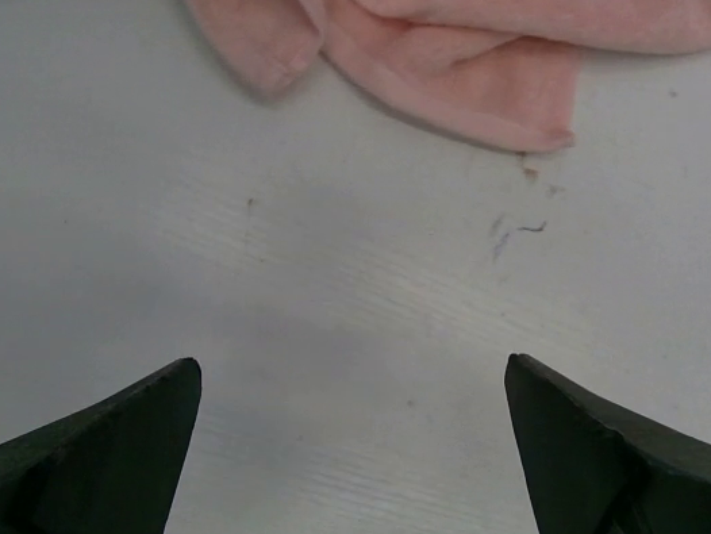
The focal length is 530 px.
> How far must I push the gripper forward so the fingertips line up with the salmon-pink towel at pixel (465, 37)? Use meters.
About 0.169 m along the axis.
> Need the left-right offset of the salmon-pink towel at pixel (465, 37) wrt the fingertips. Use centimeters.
From here, 4.8 cm right.
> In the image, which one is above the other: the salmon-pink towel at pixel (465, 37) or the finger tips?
The salmon-pink towel at pixel (465, 37) appears above the finger tips in the image.
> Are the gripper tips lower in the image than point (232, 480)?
No.
